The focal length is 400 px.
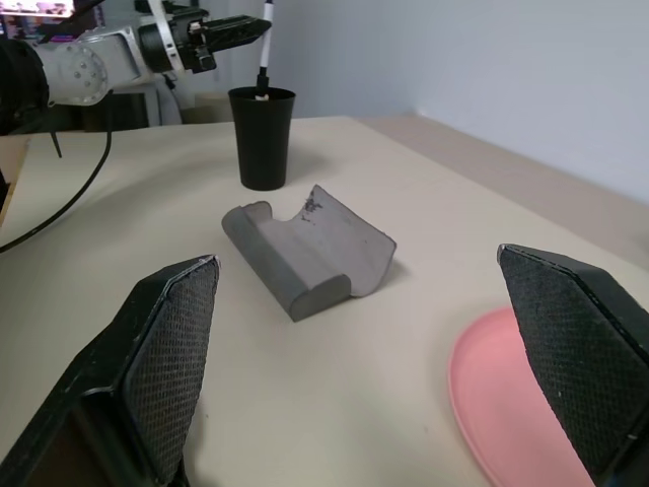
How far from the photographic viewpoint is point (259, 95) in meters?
0.50

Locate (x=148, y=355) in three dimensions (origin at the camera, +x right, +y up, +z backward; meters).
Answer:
(-0.027, -0.018, -0.063)

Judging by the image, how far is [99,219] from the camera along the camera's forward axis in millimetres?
419

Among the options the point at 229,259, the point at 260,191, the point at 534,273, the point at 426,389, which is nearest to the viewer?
the point at 534,273

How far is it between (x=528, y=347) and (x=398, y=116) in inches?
34.42

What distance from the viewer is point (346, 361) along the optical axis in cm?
28.5

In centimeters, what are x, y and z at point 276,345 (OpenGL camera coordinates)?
(-3.3, -7.5, -29.4)

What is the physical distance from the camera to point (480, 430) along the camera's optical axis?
9.30 inches

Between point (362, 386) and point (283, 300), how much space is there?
0.09 meters

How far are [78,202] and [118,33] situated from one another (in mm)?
184

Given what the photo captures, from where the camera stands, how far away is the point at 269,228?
430 mm

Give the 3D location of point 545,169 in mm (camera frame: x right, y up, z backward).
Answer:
(370, 121, -664)

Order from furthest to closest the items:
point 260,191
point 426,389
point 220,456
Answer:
point 260,191 > point 426,389 > point 220,456

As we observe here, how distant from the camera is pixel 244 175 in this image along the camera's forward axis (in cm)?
50.8

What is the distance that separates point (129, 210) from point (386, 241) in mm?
285

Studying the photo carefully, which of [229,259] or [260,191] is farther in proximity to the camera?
[260,191]

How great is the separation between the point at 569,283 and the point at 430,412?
0.678 feet

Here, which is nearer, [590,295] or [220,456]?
[590,295]

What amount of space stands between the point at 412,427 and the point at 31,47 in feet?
1.44

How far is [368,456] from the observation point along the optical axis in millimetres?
226

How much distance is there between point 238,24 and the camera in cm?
42.4

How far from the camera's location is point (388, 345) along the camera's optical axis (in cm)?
30.0

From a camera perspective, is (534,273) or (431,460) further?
(431,460)
